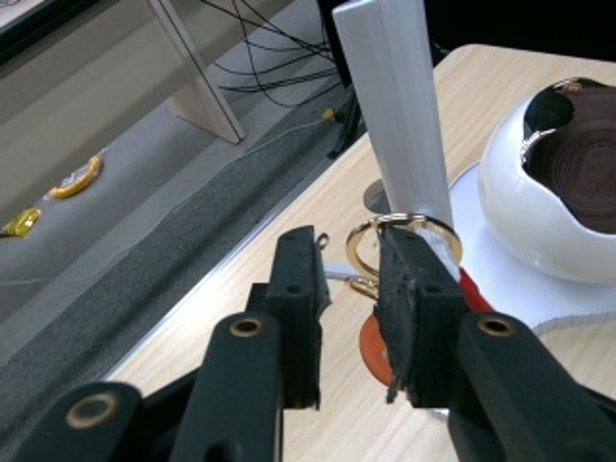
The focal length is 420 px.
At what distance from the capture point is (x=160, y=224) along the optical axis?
1.581 meters

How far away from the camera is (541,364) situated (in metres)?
0.060

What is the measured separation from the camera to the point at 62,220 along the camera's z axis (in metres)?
1.825

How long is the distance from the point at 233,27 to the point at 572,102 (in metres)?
1.451

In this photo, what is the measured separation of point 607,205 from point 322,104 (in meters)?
1.539

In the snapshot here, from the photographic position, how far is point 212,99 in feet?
5.186

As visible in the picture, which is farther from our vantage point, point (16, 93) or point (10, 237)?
point (10, 237)

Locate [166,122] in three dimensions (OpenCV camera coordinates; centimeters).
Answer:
(-69.6, -53.6, 206.9)

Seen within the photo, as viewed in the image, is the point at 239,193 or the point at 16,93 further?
the point at 239,193

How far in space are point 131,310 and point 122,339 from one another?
0.328ft

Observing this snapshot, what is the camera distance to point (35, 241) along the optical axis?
1788 mm

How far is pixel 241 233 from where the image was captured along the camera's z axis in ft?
4.643

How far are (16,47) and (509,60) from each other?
0.834 metres

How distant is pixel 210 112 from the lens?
168.7 cm

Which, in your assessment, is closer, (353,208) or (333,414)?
(333,414)

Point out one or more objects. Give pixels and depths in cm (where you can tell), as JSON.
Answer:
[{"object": "upright post", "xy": [393, 106]}, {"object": "red tag", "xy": [374, 351]}, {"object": "gold key ring", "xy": [353, 241]}, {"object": "white bowl", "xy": [522, 210], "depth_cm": 23.6}]

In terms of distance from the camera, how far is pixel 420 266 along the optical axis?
0.087 metres

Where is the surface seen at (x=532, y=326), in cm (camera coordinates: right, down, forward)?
(14.7, 6.3, 27.0)
